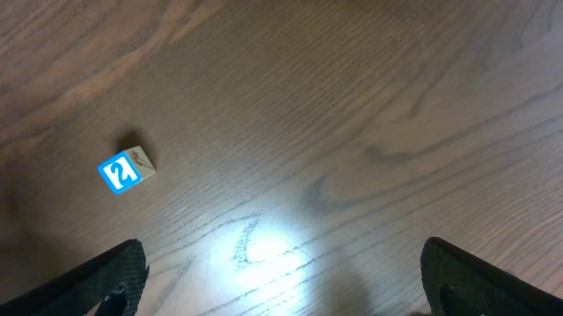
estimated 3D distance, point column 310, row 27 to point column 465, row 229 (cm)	25
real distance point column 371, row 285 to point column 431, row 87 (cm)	21
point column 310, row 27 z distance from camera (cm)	25
